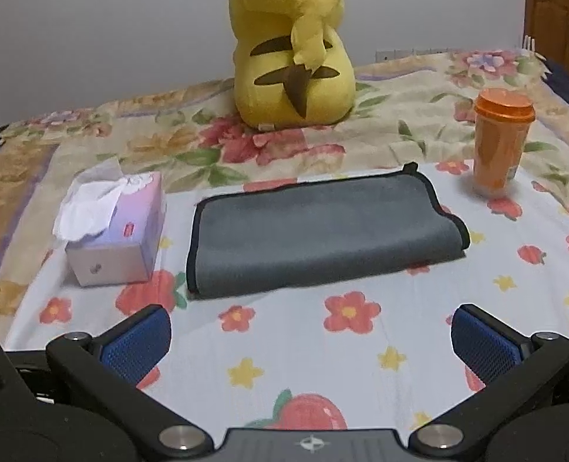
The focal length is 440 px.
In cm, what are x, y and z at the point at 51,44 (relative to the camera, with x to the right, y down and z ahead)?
(-98.8, -75.9, 152.2)

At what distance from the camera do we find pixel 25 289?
1.595 ft

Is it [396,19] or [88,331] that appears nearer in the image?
[88,331]

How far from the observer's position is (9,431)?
0.183 ft

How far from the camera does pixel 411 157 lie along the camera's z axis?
676mm

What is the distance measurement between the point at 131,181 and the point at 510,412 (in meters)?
0.52

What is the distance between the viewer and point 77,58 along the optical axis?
1.58 meters

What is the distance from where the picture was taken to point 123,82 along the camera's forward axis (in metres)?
1.67

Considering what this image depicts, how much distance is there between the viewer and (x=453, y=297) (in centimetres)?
40.6

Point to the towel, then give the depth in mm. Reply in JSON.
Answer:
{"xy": [325, 239], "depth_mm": 475}

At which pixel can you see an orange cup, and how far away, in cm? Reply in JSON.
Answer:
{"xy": [501, 144], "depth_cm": 48.9}

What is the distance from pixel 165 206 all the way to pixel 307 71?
0.34 metres

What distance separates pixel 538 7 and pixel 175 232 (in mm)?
1902

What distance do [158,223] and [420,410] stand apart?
369 mm

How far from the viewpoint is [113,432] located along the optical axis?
0.200 ft

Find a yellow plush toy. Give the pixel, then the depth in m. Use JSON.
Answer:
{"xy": [293, 36], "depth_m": 0.692}

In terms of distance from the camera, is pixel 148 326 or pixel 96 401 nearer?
pixel 96 401

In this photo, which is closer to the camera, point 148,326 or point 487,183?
point 148,326

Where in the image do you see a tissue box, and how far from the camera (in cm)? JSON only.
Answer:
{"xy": [117, 232], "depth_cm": 44.3}

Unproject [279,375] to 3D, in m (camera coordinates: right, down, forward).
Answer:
(-0.005, 0.122, 0.354)

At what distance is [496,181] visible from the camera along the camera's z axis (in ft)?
1.72
